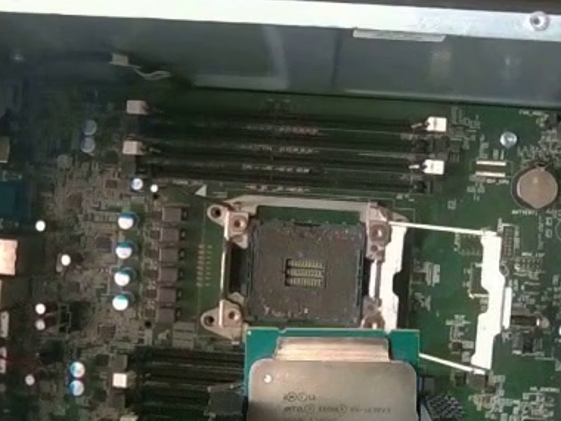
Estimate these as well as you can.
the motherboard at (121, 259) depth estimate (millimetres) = 309
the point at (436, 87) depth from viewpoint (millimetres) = 268
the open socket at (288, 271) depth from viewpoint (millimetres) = 301
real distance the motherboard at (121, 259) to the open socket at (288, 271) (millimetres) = 88
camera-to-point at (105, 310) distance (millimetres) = 310
